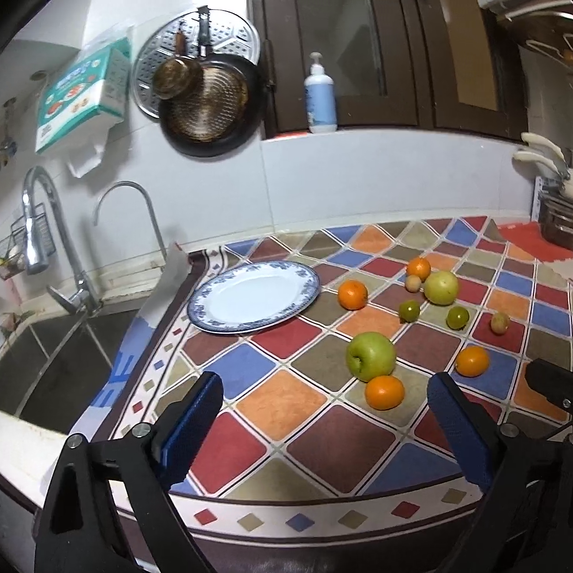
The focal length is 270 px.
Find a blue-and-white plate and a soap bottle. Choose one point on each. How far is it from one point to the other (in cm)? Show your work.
Blue-and-white plate: pixel (260, 295), depth ≈ 42.7 cm
Soap bottle: pixel (319, 84), depth ≈ 41.6 cm
Difference in the image plane ≈ 43.3 cm
Depth difference = 42.7 − 41.6 = 1.1 cm
Distance = √(difference in the image plane² + depth difference²) = √(43.3² + 1.1²) = 43.3 cm
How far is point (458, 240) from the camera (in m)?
0.552
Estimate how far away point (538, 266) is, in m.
0.418
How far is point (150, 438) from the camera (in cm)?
6.2
